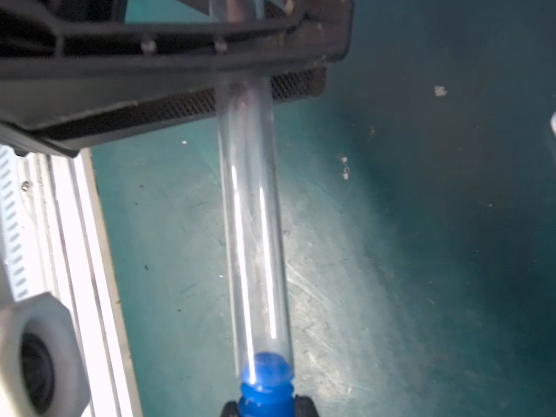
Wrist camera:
Operator: In this picture, how far from the camera is the point at (494, 411)?
[a] 7 in
[b] 3 in
[c] 27 in
[d] 13 in
Robot: a
Operator: In this picture, how far from the camera is the point at (126, 366)?
[a] 15 in
[b] 10 in
Robot: b
Operator: In this picture, how far from the camera is the point at (104, 305)?
[a] 37 in
[b] 6 in
[c] 11 in
[d] 20 in
Robot: c
Operator: In this picture, how far from the camera is the point at (89, 182)?
[a] 6 in
[b] 17 in
[c] 8 in
[d] 12 in
Robot: d
Operator: In this picture, how far from the camera is the point at (57, 220)?
[a] 12 in
[b] 4 in
[c] 7 in
[d] 23 in
Robot: a
Operator: In this picture, how far from the camera is the point at (291, 36)? A rough figure will do.
Robot: 3 in
Operator: How far off is the point at (391, 348) from whoever took this picture?
[a] 5 in
[b] 7 in
[c] 4 in
[d] 3 in
Robot: b
